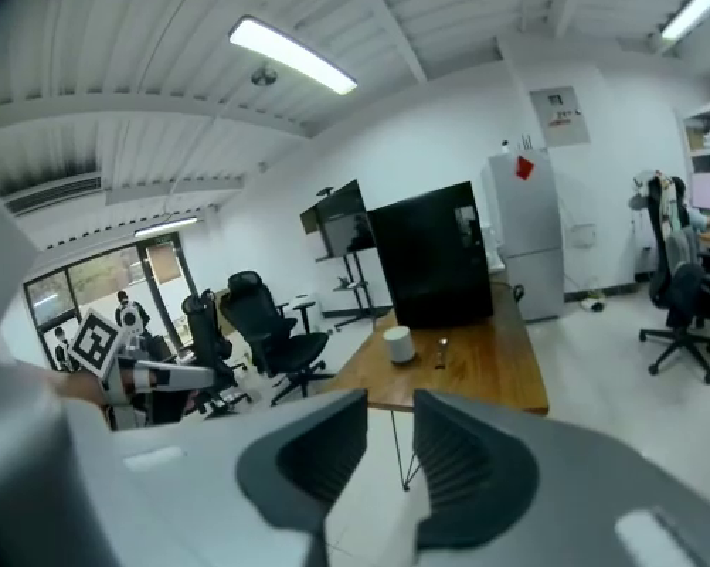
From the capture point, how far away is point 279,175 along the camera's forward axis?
10.579 feet

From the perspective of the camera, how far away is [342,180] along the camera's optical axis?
2.683 metres

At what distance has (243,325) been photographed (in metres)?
1.640

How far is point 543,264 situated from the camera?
1.379 m

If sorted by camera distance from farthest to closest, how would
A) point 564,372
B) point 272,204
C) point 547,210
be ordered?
point 272,204, point 547,210, point 564,372

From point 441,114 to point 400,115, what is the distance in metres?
0.476

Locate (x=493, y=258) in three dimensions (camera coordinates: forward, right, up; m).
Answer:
(1.187, 0.885, 0.168)

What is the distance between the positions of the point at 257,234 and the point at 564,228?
4.570 metres

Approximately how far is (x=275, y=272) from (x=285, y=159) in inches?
77.20

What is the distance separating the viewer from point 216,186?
3372mm

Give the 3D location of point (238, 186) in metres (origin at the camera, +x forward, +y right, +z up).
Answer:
(3.737, -2.253, 1.841)

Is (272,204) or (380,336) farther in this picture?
(272,204)

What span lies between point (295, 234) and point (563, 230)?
350.8 centimetres

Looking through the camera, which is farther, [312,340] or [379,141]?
[379,141]

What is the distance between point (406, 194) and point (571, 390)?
93.18 inches

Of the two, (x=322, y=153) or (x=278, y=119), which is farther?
(x=322, y=153)

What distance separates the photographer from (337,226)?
95.63 inches

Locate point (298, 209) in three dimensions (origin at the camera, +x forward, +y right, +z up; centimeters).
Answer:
(320.7, -88.7, 114.2)

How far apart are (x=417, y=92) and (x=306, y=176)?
1.832m

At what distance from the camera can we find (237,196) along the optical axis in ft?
13.087

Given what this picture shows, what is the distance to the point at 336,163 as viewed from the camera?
2.649m

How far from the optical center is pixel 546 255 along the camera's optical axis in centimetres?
134.8

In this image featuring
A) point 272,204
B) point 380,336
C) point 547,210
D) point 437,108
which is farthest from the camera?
point 272,204
